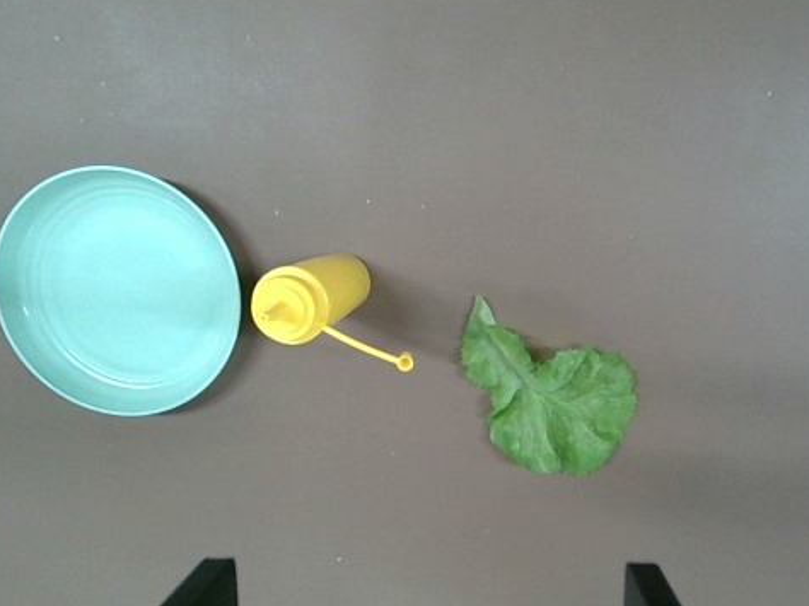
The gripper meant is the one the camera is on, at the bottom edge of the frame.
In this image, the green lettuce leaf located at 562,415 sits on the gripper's right.
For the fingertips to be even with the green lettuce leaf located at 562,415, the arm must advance 37 centimetres.
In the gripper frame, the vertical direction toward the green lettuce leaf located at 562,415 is down.
